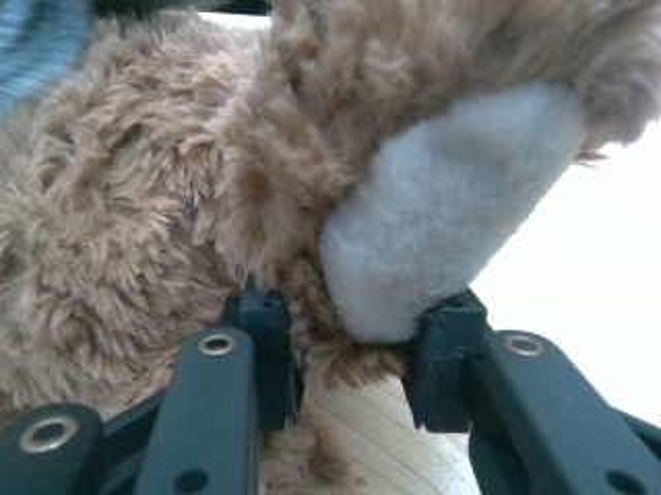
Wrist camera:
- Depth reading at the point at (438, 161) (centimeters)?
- 6.6 centimetres
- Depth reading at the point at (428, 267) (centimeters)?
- 7.2 centimetres
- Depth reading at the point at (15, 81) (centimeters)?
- 9.3 centimetres
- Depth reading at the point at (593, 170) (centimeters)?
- 25.6 centimetres
